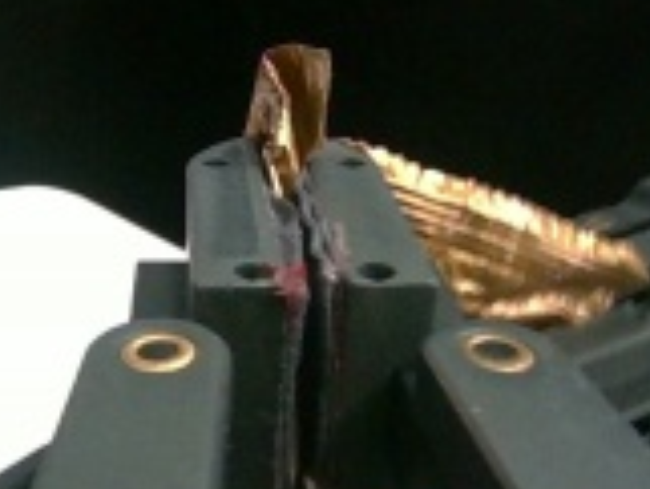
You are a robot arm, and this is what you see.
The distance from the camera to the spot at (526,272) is 15.0 centimetres.
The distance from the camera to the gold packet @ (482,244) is 14.6 centimetres.
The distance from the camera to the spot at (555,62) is 113.1 centimetres.
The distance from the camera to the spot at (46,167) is 149.6 centimetres.
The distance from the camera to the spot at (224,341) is 7.2 centimetres.
